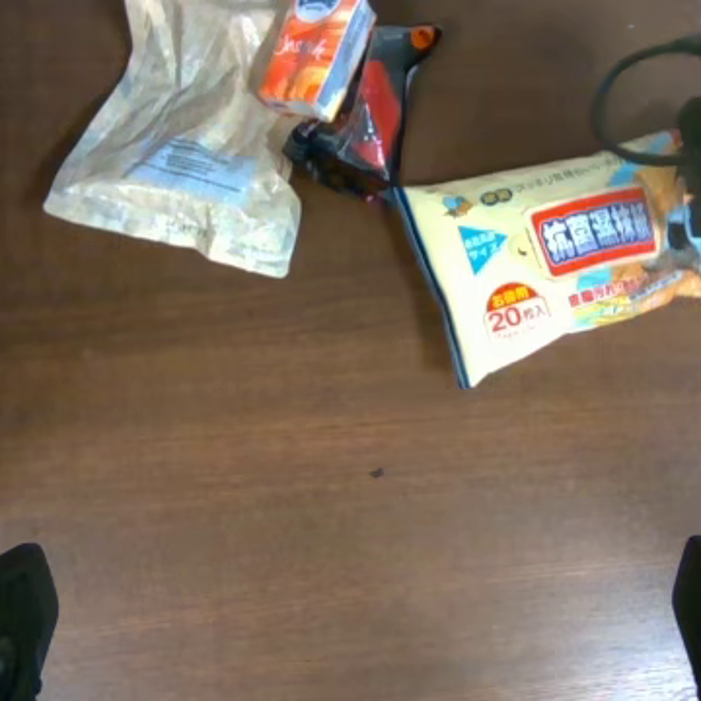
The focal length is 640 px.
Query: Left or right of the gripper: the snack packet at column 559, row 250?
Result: Right
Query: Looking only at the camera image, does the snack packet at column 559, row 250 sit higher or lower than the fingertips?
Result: Higher
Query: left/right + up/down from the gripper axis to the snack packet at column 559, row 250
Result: Right by 4.7 in; down by 1.8 in
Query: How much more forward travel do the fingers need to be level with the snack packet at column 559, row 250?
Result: 12.3 in
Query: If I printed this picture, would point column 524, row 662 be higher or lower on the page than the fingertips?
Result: Lower
